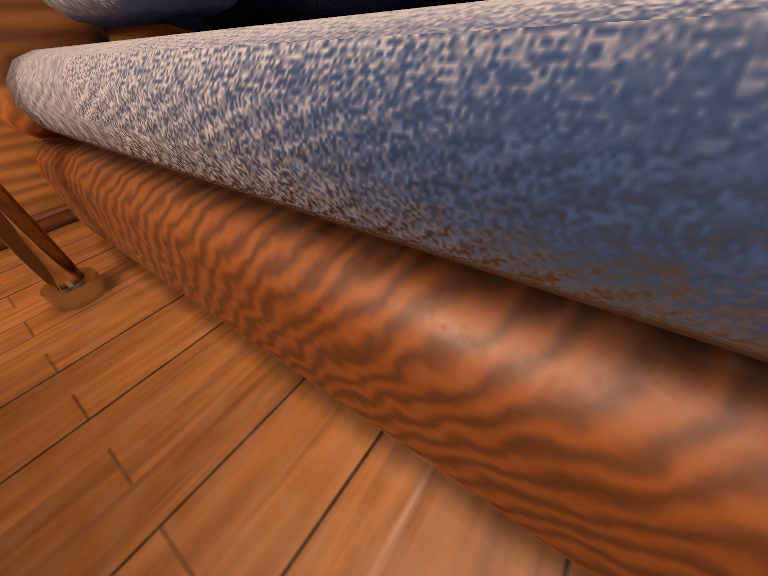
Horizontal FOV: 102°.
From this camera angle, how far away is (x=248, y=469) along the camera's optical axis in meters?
0.471

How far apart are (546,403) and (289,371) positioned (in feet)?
1.595

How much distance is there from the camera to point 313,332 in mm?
363

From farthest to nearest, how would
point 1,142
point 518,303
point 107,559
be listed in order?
1. point 1,142
2. point 107,559
3. point 518,303

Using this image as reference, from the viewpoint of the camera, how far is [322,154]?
0.234 m

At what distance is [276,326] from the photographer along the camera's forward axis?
0.431 metres

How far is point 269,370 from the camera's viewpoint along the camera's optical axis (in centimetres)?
60.3

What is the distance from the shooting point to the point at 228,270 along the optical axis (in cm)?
42.5

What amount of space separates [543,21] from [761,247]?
14.0cm

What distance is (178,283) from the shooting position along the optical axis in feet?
2.132

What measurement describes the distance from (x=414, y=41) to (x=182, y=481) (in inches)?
23.99

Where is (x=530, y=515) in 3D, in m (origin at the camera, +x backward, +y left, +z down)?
(-0.306, -0.144, 0.224)

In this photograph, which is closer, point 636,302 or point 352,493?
point 636,302

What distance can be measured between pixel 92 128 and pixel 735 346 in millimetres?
792

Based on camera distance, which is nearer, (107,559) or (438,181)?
(438,181)

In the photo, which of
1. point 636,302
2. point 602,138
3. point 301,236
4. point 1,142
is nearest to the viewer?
point 602,138

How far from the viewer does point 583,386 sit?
0.211 m

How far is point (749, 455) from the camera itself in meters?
0.172

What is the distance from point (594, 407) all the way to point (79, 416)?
0.789 m

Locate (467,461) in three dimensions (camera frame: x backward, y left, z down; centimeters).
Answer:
(-32.0, -8.6, 17.8)

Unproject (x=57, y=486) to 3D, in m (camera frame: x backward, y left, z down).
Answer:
(-0.475, 0.498, 0.303)

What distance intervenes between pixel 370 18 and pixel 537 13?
0.124 metres
